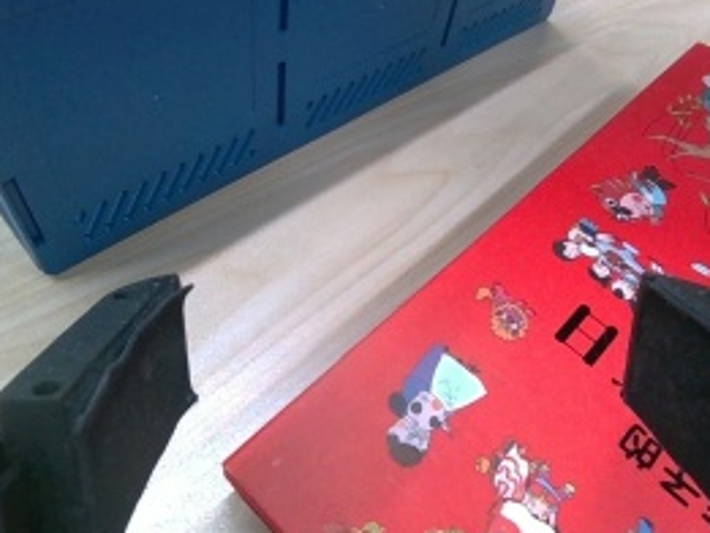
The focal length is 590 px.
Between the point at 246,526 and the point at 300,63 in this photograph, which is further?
the point at 300,63

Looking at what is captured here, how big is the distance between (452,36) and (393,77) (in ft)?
0.11

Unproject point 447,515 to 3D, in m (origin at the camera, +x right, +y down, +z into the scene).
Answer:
(0.020, 0.053, 0.125)

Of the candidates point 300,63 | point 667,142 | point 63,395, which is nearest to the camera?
point 63,395

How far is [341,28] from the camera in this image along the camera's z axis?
18.5 cm

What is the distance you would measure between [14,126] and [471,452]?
0.413ft

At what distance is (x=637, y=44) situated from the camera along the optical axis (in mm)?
287

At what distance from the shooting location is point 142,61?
14.1cm

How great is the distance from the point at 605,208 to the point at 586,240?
17 millimetres

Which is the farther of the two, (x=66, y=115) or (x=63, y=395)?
(x=66, y=115)

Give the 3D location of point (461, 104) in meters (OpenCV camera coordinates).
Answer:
(0.043, -0.066, 0.241)

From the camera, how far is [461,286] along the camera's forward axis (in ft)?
0.52

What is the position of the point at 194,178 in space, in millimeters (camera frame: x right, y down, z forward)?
(-50, -28, 184)

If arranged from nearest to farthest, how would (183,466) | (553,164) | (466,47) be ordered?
(183,466) < (553,164) < (466,47)

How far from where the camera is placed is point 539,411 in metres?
0.14

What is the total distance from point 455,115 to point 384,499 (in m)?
0.16

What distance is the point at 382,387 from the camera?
140 millimetres

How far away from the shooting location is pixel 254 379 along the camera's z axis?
0.529 ft

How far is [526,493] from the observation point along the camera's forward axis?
0.13m

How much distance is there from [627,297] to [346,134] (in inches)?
4.49

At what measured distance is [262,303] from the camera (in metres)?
0.17

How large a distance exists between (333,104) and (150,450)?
6.04 inches

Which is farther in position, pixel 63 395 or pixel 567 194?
pixel 567 194
